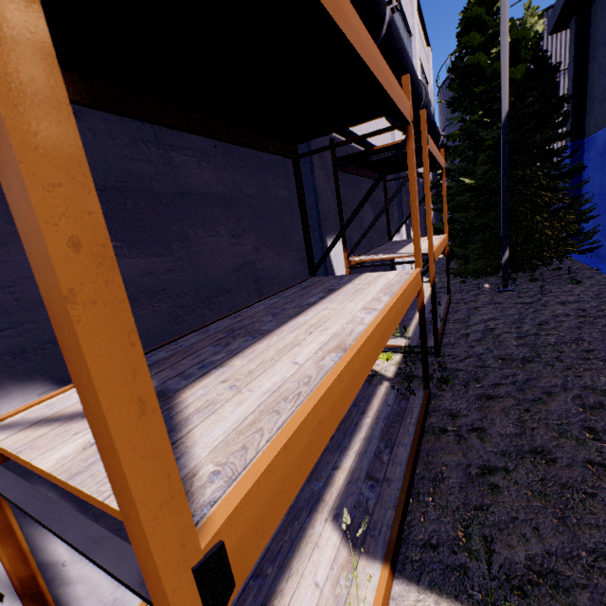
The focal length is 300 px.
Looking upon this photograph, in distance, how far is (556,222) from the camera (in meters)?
10.8

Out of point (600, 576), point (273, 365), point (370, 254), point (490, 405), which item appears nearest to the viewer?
point (273, 365)

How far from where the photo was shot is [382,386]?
17.4 feet

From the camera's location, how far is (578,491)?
3160mm

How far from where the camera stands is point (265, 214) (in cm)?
439

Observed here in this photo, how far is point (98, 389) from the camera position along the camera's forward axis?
607 mm

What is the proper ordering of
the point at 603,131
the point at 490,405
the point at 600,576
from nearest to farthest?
the point at 600,576 < the point at 490,405 < the point at 603,131

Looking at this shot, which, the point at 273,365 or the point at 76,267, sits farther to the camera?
the point at 273,365

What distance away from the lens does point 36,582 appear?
1.98 m

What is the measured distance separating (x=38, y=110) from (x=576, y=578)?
13.8 ft

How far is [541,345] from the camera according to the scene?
6.33 meters

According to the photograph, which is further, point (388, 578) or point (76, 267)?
point (388, 578)

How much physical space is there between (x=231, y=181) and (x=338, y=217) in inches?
117

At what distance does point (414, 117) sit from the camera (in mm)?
8234

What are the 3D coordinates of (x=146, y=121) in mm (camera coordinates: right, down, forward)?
(-1394, -1613, 2695)

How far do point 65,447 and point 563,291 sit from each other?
12.3 metres

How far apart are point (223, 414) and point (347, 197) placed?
6.81 meters

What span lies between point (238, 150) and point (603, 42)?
16259mm

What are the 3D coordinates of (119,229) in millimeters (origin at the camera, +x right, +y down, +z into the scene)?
(-1551, -621, 2564)

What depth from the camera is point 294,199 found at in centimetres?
514

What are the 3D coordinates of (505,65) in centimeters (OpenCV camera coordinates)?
(595, -698, 892)

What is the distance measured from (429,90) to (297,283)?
2689 centimetres

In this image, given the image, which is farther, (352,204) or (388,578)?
(352,204)
